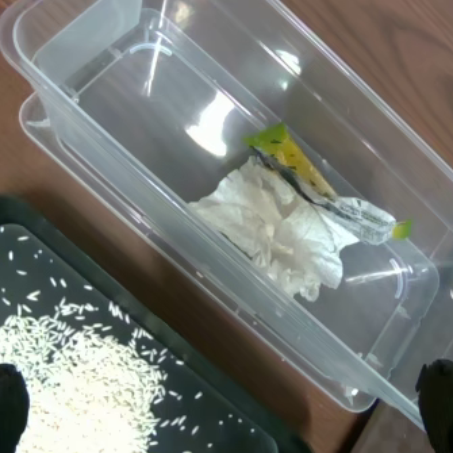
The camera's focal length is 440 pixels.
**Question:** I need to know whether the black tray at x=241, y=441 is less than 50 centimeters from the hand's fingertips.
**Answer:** yes

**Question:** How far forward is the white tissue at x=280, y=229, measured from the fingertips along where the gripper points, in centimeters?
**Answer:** 19.6 centimeters

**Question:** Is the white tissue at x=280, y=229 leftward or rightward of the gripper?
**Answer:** right

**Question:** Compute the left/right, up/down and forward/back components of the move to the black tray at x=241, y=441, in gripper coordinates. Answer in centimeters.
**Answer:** right by 1.6 centimeters, down by 19.0 centimeters, forward by 13.5 centimeters

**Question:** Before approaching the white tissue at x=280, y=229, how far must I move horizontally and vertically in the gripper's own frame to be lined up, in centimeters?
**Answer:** right by 4.1 centimeters, down by 5.7 centimeters

